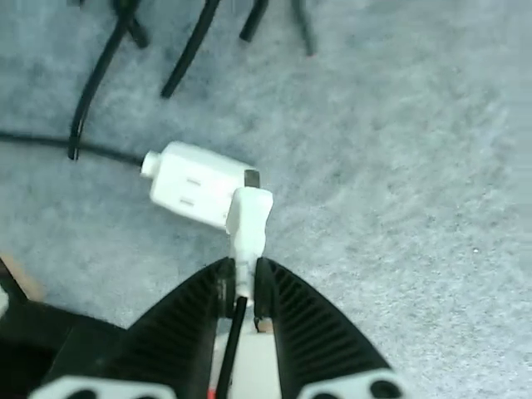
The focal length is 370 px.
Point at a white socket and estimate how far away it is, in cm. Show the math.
Position in the image: (192, 184)
Edge pixels: (183, 215), (207, 150)
Size in pixels = √((207 − 183)² + (215 − 150)²) = 69 px
Real size ≈ 3.5 cm
Depth = focal length × real size / size in pixels = 370 × 3.5 / 69 = 18.8 cm
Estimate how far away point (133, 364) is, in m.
0.08
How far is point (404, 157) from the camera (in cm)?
18.9
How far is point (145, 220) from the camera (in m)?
0.21
